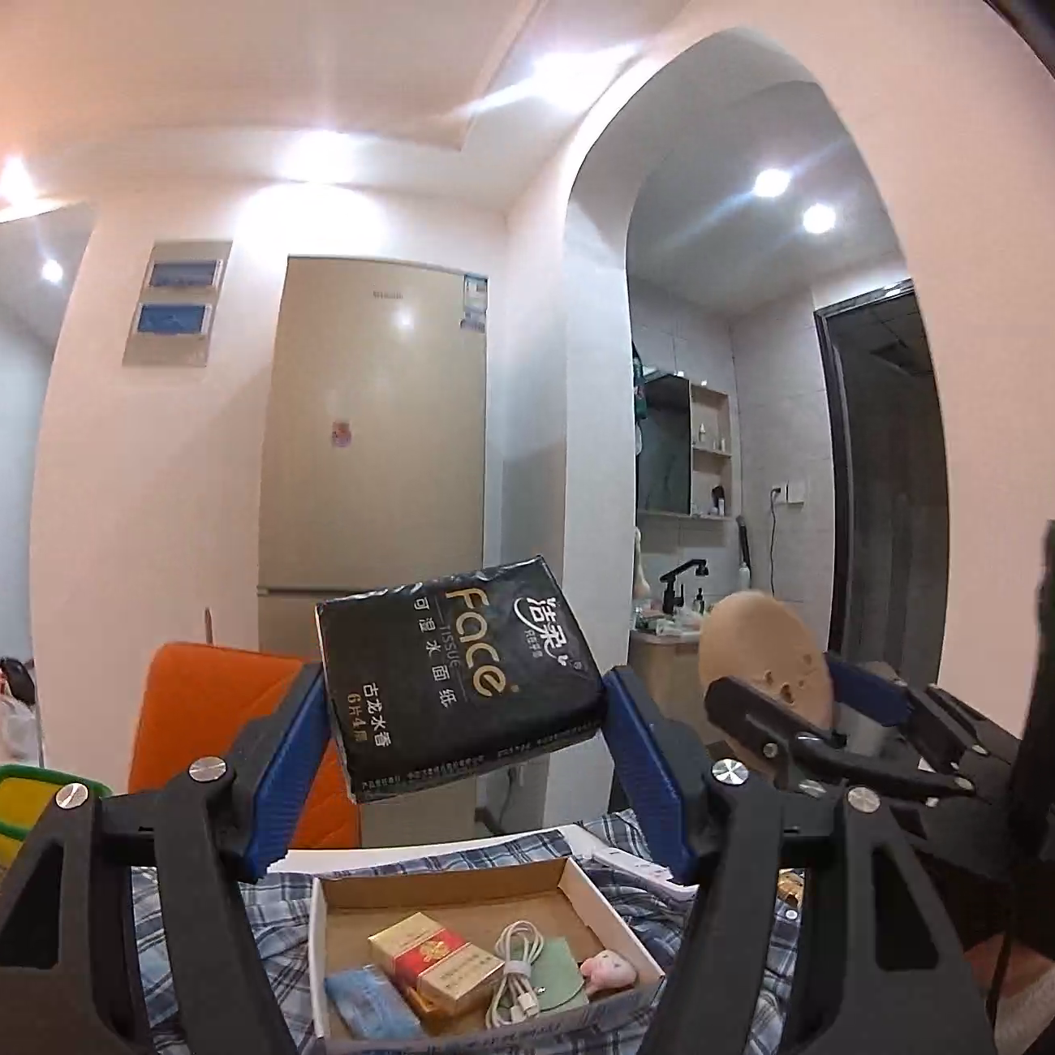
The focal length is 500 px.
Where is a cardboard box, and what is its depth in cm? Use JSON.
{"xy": [476, 902], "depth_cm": 37.8}
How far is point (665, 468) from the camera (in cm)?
189.1
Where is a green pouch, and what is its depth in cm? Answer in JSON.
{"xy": [557, 961], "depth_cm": 28.4}
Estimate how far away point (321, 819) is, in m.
0.584
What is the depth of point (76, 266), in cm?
133.3
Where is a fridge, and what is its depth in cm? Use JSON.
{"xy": [373, 445], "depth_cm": 109.7}
